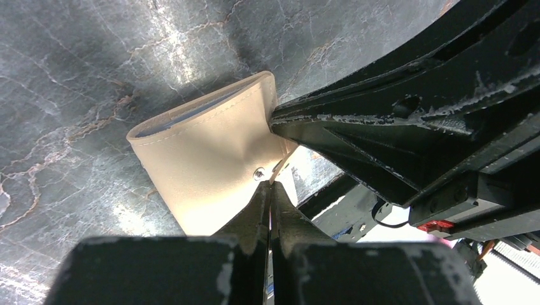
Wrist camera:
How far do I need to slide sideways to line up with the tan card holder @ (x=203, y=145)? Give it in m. Left by 0.031 meters.
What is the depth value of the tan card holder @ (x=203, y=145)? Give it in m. 0.129 meters.
